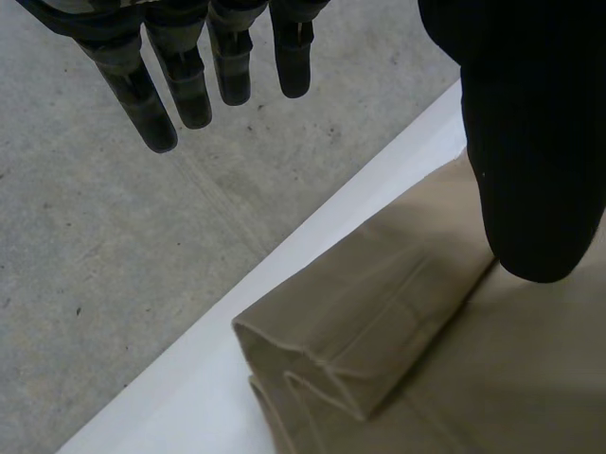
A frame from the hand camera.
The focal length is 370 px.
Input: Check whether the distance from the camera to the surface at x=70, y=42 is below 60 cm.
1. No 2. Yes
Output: 2
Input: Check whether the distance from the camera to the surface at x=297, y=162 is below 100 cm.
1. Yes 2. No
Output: 1
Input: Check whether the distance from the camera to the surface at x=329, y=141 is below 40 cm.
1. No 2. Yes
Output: 1
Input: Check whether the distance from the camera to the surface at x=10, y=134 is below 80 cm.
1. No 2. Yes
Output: 2
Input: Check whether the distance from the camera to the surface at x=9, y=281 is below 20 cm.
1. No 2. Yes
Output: 1
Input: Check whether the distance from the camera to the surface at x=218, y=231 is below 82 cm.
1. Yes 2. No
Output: 1
